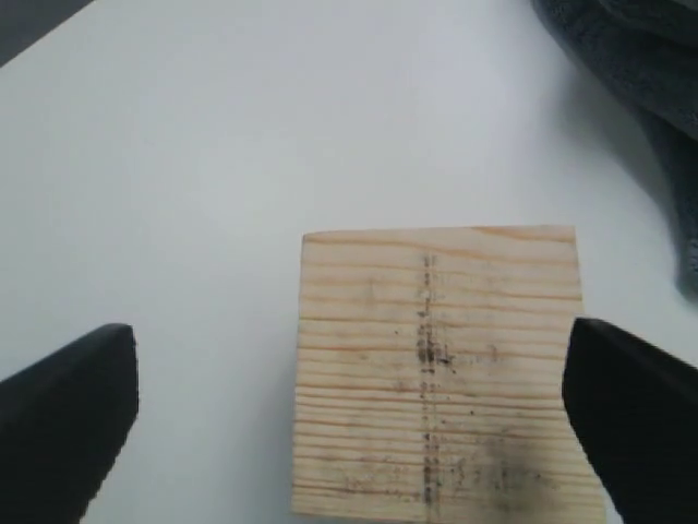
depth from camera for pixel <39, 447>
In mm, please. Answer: 81
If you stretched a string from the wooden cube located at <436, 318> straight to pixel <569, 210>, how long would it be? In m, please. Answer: 0.113
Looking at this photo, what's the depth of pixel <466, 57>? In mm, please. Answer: 261
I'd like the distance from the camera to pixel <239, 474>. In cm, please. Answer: 23.1
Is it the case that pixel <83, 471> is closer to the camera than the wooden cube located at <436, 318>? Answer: Yes
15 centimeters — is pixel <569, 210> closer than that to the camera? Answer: No
